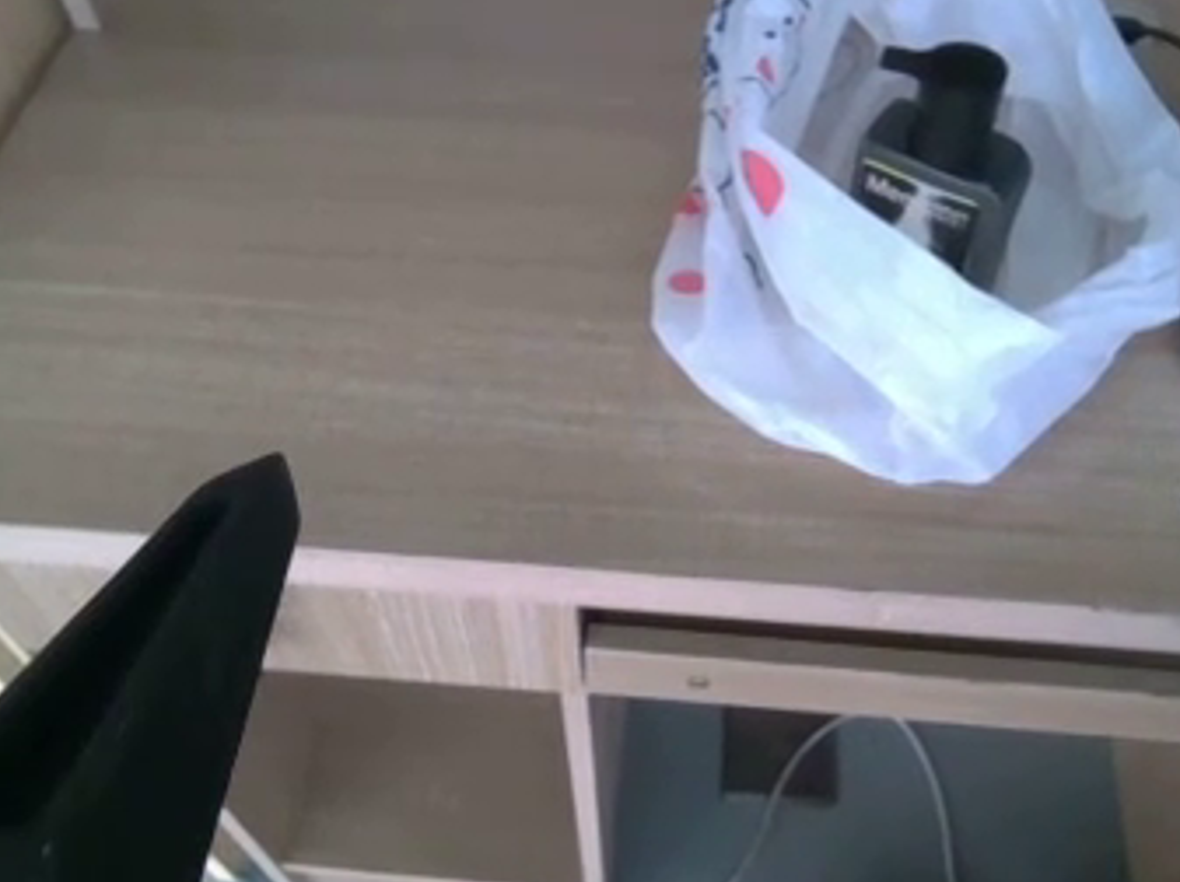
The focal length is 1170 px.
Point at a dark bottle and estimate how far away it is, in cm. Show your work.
Pixel: (947, 169)
Edge pixels: (865, 140), (1029, 178)
Apparent span = sqrt((1029 - 865)^2 + (178 - 140)^2) = 168 px
Real span ≈ 6.2 cm
Distance = focal length * real span / apparent span = 1170 * 6.2 / 168 = 43.2 cm
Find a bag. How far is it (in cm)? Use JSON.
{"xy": [866, 358], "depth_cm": 42.4}
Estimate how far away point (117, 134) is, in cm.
57.4
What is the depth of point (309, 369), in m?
0.489
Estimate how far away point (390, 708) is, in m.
1.028
